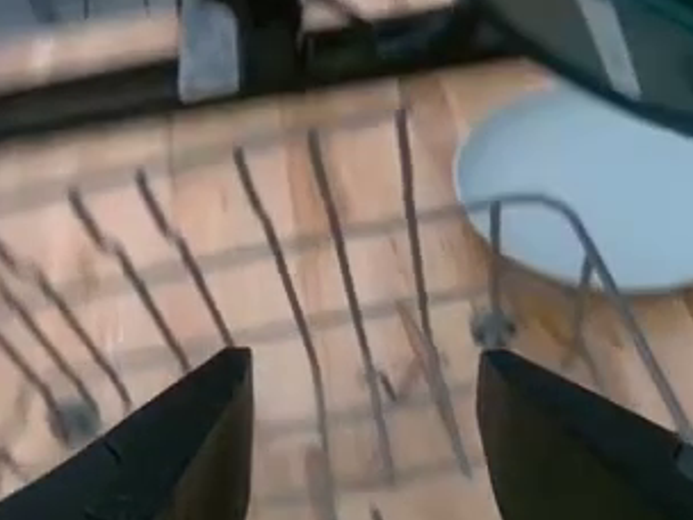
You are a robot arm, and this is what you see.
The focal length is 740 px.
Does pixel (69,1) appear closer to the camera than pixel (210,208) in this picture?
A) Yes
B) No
B

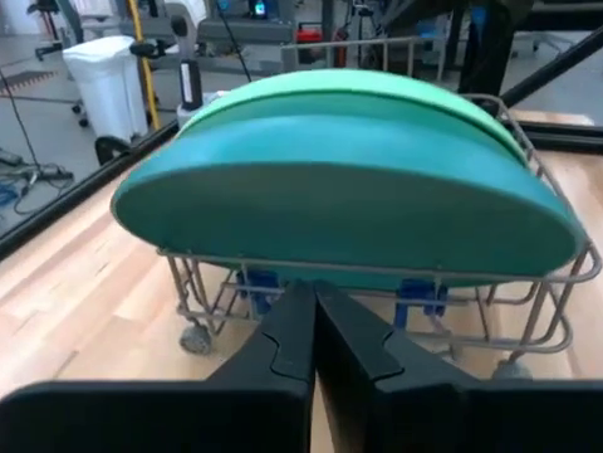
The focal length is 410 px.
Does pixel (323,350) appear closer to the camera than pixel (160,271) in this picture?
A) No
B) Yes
B

